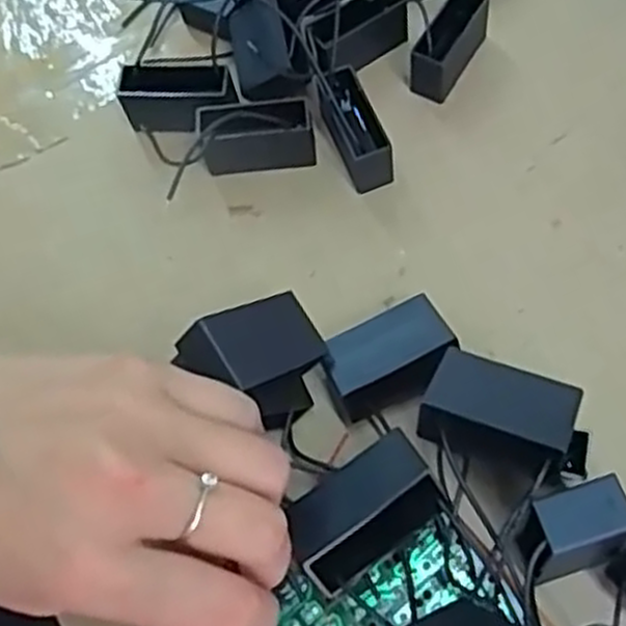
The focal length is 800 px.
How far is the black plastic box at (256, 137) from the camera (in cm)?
35.1
